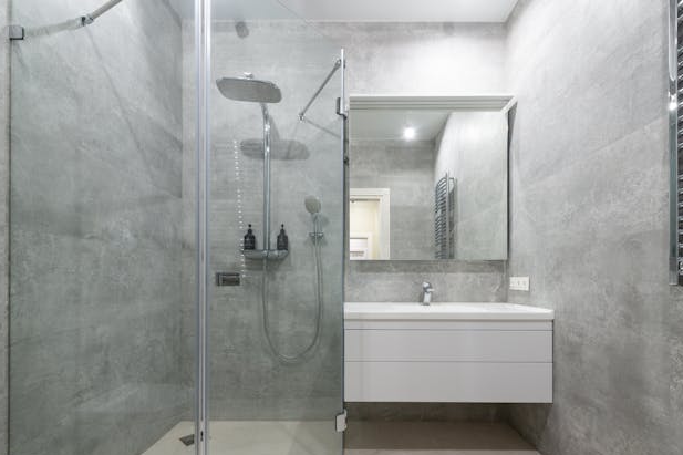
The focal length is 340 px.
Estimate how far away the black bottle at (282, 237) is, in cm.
131.8
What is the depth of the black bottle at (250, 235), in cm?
120.3
